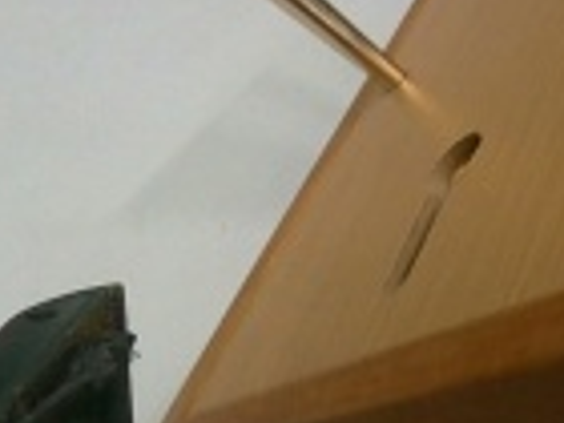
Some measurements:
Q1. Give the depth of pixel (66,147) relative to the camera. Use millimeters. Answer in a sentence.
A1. The z-distance from the camera to pixel (66,147) is 222 mm.

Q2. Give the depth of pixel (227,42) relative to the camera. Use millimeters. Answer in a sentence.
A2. The z-distance from the camera to pixel (227,42) is 240 mm.

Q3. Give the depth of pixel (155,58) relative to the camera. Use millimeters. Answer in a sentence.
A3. The z-distance from the camera to pixel (155,58) is 241 mm.

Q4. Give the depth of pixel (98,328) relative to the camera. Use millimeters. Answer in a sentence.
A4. The z-distance from the camera to pixel (98,328) is 93 mm.

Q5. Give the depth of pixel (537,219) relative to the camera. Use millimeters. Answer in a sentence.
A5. The z-distance from the camera to pixel (537,219) is 91 mm.

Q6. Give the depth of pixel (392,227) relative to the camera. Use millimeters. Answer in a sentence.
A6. The z-distance from the camera to pixel (392,227) is 123 mm.

